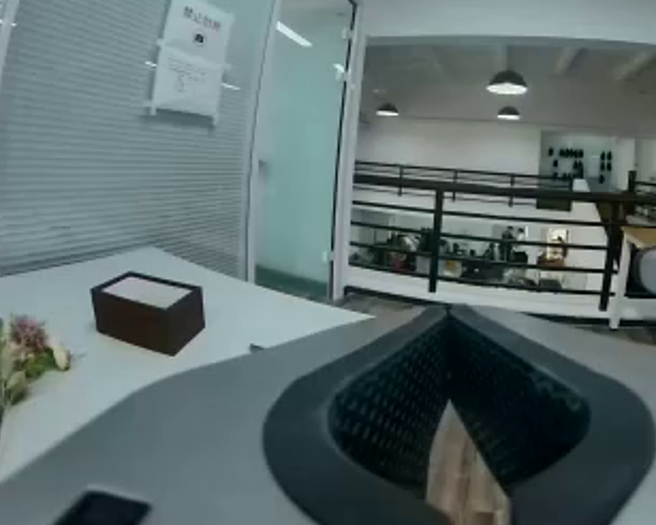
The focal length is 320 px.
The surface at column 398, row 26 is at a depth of 2.04 metres.
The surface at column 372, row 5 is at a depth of 2.09 metres.
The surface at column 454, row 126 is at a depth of 3.64 metres.
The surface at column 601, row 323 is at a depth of 1.86 metres.
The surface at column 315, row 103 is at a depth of 2.03 metres.
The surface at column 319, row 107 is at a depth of 2.09 metres.
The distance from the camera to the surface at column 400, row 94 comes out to 3.88 metres.
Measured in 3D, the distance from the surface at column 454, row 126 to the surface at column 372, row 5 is 2.07 metres.
